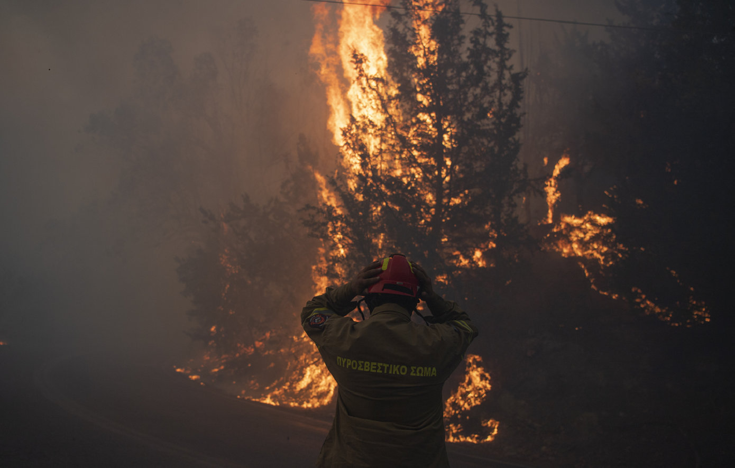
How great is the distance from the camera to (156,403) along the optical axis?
11.4 metres

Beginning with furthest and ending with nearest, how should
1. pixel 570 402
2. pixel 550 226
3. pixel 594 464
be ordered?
pixel 550 226 > pixel 570 402 > pixel 594 464

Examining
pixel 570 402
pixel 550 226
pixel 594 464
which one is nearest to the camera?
pixel 594 464

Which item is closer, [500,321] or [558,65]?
[500,321]

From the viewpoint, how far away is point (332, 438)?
234cm

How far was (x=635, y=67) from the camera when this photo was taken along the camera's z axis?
1188 cm

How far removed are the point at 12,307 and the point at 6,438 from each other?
1737 inches

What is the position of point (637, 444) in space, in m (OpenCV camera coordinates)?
(5.06, 3.94, 7.48)

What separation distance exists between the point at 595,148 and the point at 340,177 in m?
7.40

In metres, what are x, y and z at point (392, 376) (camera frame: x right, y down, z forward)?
(0.13, 0.73, 2.05)

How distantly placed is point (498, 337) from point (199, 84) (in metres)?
31.9

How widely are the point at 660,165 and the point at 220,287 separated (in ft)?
63.5

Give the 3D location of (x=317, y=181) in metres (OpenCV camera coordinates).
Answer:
(-2.48, -2.57, 19.59)

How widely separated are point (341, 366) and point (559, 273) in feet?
45.6

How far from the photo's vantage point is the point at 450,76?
11938 millimetres

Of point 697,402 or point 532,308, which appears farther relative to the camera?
point 532,308

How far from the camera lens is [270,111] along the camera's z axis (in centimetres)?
3212

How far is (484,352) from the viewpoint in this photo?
38.0 ft

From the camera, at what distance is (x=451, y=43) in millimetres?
12125

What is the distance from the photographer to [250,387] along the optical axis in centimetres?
1630

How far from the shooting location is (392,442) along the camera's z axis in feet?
6.68

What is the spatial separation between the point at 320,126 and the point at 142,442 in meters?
27.2

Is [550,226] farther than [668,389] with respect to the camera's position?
Yes
